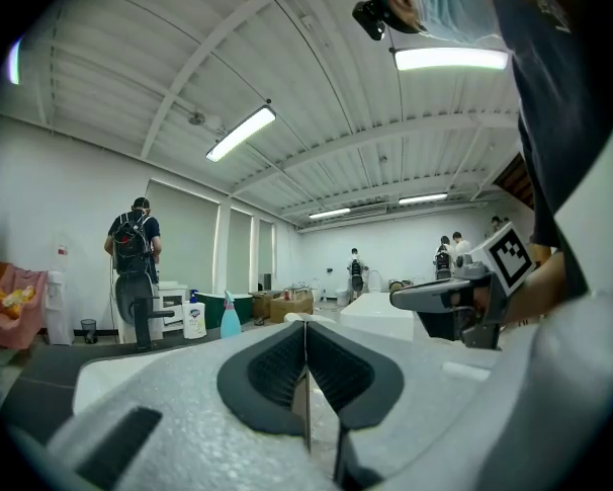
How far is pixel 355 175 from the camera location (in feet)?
9.969

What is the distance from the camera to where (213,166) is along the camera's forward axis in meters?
2.503

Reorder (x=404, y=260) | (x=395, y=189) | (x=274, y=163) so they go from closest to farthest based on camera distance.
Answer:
1. (x=274, y=163)
2. (x=395, y=189)
3. (x=404, y=260)

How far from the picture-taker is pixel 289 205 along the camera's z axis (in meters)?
4.492

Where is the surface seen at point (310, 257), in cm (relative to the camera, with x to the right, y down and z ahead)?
(12.7, 43.3, 540.4)

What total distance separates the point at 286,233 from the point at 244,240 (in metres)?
1.838

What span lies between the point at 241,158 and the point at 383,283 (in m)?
4.819

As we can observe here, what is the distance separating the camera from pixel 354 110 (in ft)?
5.121

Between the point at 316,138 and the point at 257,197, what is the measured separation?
240.4 cm

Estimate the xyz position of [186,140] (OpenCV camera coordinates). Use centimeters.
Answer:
(-187.3, -166.5, 173.7)

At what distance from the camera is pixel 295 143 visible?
7.082ft

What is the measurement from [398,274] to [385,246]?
36.42 inches

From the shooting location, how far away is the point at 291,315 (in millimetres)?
2250

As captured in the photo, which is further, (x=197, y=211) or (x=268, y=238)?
(x=268, y=238)

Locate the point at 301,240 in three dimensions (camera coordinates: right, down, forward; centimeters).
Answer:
(-17.0, -19.1, 567.1)

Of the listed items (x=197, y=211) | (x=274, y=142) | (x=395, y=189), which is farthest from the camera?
(x=395, y=189)

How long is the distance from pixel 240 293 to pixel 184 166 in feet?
10.155

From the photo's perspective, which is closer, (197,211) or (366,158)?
(366,158)

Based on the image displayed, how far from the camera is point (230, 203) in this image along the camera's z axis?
348.8cm

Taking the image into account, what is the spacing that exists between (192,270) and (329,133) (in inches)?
138.11

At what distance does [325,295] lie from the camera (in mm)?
5034

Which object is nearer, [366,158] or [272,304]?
[366,158]

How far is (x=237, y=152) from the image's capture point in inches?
88.56
